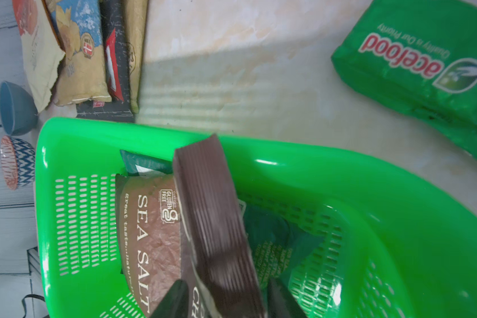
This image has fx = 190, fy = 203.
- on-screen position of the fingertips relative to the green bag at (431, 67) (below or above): below
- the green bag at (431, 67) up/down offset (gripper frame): up 9.0 centimetres
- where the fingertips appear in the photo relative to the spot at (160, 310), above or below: above
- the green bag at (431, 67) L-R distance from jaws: right 11.0 centimetres
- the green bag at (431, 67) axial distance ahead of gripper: 5.6 centimetres
